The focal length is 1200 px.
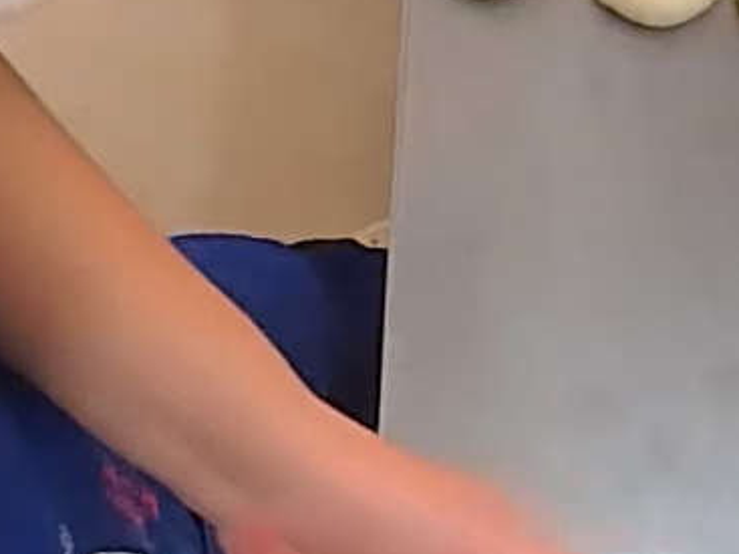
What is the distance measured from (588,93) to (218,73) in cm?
160.4

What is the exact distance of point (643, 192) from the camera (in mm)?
582

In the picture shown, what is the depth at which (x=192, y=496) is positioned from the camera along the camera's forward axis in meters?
0.379

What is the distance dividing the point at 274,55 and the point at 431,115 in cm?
154.8

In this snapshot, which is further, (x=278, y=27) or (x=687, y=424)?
(x=278, y=27)

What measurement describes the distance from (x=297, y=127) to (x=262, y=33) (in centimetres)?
20.8

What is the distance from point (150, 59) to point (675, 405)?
5.565 feet

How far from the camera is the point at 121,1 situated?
6.653 feet

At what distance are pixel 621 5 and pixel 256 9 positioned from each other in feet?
4.911

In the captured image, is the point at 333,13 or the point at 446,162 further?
the point at 333,13

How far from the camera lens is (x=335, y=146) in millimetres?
2226

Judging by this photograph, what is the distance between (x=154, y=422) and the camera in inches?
14.61

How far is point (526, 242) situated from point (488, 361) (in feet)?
0.200

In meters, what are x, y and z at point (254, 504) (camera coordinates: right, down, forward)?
(-0.035, 0.070, 0.375)

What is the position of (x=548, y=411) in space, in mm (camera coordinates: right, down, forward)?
(84, 63, 566)

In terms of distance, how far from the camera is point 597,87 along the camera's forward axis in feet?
1.947

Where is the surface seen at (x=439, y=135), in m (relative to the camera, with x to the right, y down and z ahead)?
(0.035, -0.069, 0.587)

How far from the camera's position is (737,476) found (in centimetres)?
54.6

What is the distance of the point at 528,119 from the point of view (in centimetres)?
59.1

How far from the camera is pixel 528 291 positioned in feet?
1.898

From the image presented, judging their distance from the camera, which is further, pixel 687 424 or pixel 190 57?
pixel 190 57
